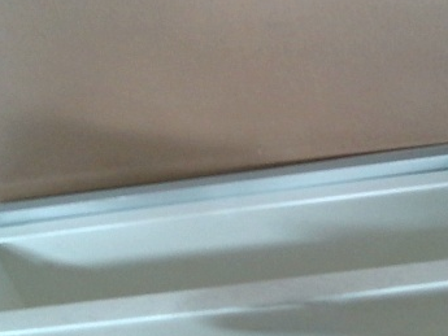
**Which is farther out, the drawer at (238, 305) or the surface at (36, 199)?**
the surface at (36, 199)

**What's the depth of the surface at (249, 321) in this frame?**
about 0.184 m

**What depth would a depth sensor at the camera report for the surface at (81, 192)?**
about 0.273 m

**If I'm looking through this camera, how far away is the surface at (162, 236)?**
about 0.252 m

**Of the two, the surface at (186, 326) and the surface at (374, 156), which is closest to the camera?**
the surface at (186, 326)

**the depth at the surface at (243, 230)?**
about 0.246 m

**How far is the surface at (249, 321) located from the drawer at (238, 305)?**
about 0.009 m

